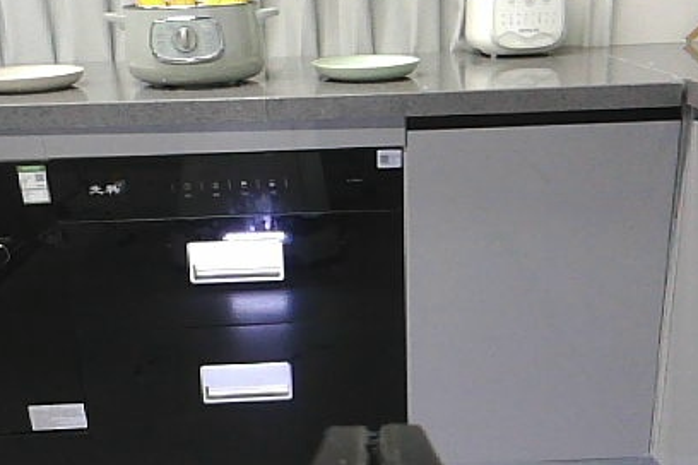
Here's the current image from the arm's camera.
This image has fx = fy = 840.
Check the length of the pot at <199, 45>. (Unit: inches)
9.2 in
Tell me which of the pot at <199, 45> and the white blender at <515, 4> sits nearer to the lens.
The pot
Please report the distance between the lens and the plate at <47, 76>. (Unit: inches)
57.4 in
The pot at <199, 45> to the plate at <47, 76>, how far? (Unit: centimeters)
28.2 cm
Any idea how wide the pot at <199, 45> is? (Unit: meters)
0.127 m
